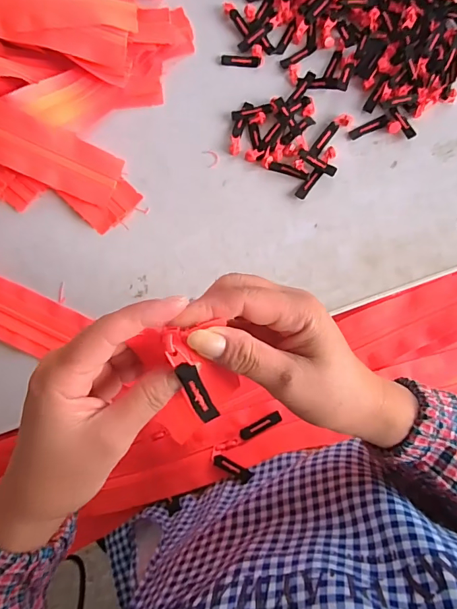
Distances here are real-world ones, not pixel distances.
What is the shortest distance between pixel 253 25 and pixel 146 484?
0.535 meters

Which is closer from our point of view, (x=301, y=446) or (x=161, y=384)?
(x=161, y=384)

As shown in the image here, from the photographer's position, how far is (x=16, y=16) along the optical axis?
1.448 feet

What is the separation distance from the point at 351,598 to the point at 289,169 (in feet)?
1.264

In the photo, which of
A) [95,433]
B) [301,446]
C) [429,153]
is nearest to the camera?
[95,433]

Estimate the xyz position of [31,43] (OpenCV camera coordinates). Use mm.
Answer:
(-216, -289, 453)

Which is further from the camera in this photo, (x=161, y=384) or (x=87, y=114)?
(x=87, y=114)

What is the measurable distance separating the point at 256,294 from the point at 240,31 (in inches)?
16.16

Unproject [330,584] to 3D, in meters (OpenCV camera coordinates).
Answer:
(0.056, 0.151, 0.221)

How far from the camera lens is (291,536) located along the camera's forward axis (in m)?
0.278

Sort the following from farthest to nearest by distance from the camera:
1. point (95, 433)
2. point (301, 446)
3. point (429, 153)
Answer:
point (429, 153)
point (301, 446)
point (95, 433)

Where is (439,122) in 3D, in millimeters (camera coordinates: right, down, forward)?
(241, -208, 446)

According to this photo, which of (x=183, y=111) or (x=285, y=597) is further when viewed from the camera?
(x=183, y=111)

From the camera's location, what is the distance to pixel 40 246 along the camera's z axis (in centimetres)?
47.2

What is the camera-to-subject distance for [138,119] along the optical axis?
476 millimetres

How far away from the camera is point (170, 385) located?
0.772 ft

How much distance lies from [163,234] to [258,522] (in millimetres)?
301

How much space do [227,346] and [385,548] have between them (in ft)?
0.506

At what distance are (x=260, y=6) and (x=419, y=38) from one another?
19.1cm

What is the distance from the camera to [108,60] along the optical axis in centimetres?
46.3

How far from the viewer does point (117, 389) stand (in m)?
0.264

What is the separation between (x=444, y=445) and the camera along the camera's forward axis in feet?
0.832

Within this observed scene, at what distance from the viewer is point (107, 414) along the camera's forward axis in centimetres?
22.3
